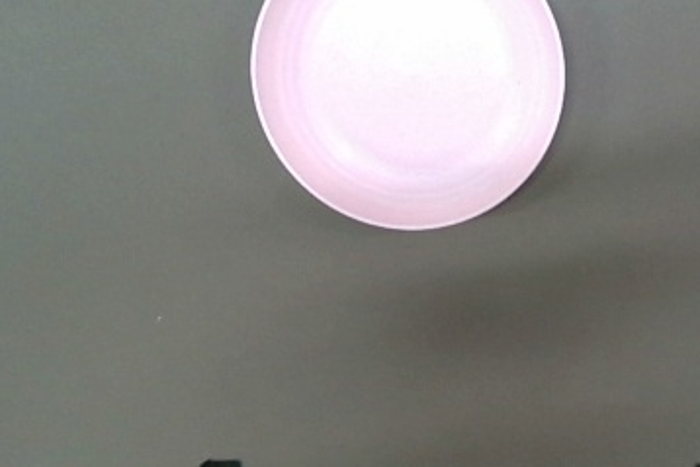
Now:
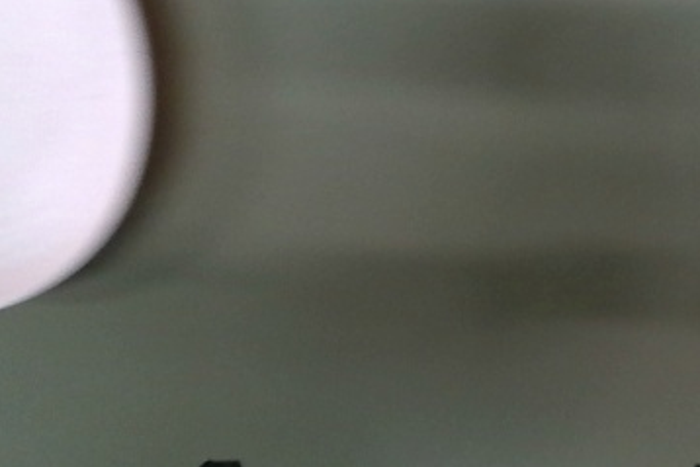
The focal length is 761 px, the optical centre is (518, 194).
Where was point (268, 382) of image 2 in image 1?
[627, 235]
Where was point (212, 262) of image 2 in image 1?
[586, 166]
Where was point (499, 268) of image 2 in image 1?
out of view
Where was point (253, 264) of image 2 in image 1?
[609, 161]
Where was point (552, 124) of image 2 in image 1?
out of view
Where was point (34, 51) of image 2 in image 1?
[487, 65]
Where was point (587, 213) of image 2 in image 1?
out of view
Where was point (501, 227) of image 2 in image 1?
out of view
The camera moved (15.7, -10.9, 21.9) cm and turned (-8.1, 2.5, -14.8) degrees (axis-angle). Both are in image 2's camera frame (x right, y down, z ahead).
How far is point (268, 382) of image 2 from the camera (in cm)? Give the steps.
In image 1: (627, 235)
Lens distortion: small
Corrected for the turn = (627, 235) rotated by (8.1, -2.5, 14.8) degrees = (593, 151)
Disparity in x = 593 − 268 = 325 px
Pixels from centre = 593 − 518 = 75 px
Depth = (focal length × move right − pixels from centre × move ahead) / disparity = (761 × 15.7 − 75 × 21.9) / 325 = (11947.7 − 1642.5) / 325 = 10305.2 / 325 = 31.7 cm
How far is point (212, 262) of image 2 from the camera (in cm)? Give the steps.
In image 1: (586, 166)
Lens distortion: small
Corrected for the turn = (586, 166) rotated by (8.1, -2.5, 14.8) degrees = (573, 73)
Disparity in x = 573 − 212 = 361 px
Pixels from centre = 573 − 518 = 55 px
Depth = (focal length × move right − pixels from centre × move ahead) / disparity = (761 × 15.7 − 55 × 21.9) / 361 = (11947.7 − 1204.5) / 361 = 10743.2 / 361 = 29.8 cm
